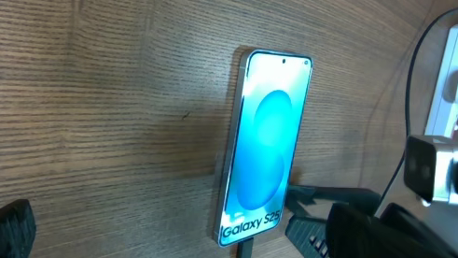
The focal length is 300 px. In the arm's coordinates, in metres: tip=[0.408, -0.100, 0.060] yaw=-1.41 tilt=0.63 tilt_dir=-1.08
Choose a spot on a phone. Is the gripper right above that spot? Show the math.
Phone: at (274, 72)
Spot straight below the gripper: (100, 142)
Offset right in the image ≈ 0.120 m
Offset up in the image ≈ 0.028 m
Image right, in the arm's axes = (cos(yaw), sin(yaw)) = (cos(-1.41), sin(-1.41)) = (0.160, -0.987)
Image up, in the arm's axes = (-sin(yaw), cos(yaw)) = (0.987, 0.160)
Move = offset right × image right + offset up × image up = 0.120 × (0.160, -0.987) + 0.028 × (0.987, 0.160) = (0.047, -0.114) m
Target = tip + move = (0.408, -0.100) + (0.047, -0.114) = (0.455, -0.214) m
Length of the move = √(0.047² + (-0.114)²) = 0.123 m
Lined up (within 0.02 m)? 0.123 ≥ 0.02, so no
